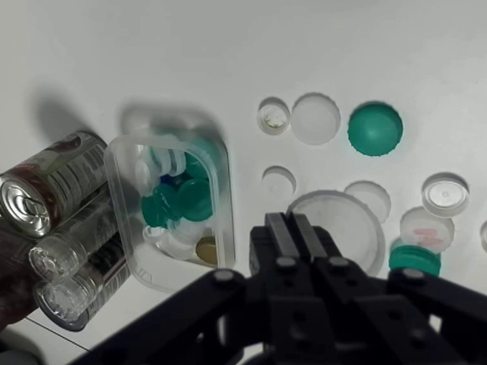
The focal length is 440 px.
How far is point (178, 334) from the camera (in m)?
0.099
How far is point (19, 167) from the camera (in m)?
0.421
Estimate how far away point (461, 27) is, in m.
0.287
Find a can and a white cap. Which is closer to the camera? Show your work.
Can: at (42, 189), depth ~ 40.8 cm
White cap: at (425, 231), depth ~ 35.7 cm
Comparison: 35.7 < 40.8
Closer: white cap
